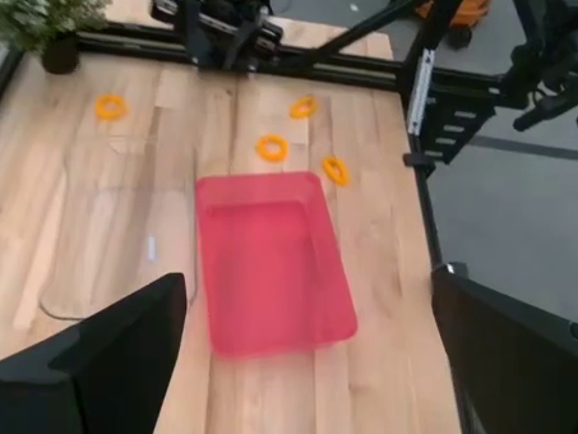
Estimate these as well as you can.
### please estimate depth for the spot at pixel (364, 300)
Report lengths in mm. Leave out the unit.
614

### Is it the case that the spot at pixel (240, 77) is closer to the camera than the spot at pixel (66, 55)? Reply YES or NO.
NO

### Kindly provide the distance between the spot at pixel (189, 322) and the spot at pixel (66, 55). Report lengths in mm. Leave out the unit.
508

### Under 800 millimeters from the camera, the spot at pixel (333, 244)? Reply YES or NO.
YES

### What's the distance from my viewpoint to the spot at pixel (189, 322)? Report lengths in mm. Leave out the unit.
549

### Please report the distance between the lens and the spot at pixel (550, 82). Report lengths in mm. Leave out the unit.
795

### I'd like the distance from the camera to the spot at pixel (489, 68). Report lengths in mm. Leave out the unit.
2394

